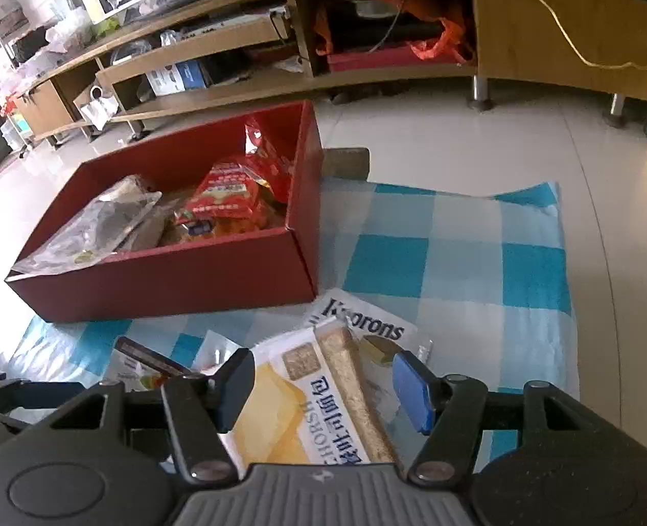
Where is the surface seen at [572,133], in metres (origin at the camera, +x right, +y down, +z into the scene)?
(0.598, -0.313, 0.736)

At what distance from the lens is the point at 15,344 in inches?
12.17

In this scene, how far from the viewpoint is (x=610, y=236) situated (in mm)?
544

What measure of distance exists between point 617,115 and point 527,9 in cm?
40.5

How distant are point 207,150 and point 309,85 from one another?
0.602 metres

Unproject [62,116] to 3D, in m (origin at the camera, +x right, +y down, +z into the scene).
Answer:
(-1.111, -0.632, 1.257)

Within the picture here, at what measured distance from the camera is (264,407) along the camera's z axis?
0.629ft

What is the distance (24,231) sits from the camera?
1098mm

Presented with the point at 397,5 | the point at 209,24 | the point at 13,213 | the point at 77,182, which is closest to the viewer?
the point at 77,182

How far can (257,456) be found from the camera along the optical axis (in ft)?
0.589

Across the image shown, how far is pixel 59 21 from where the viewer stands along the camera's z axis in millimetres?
1138

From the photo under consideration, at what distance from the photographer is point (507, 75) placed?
68.9 cm

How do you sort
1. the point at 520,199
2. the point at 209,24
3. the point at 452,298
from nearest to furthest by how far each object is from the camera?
the point at 452,298 → the point at 520,199 → the point at 209,24

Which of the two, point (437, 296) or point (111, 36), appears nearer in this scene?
point (437, 296)

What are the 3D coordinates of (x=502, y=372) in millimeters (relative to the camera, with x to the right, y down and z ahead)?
(107, 65, 203)

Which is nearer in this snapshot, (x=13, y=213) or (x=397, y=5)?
(x=397, y=5)

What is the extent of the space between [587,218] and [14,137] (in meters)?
2.801

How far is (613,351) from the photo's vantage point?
0.426m

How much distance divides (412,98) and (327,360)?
92.7 cm

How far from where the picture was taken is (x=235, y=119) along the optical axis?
35.3 centimetres

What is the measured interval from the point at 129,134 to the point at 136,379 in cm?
134.4

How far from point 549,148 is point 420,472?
0.871 meters

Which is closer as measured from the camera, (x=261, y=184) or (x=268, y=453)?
(x=268, y=453)
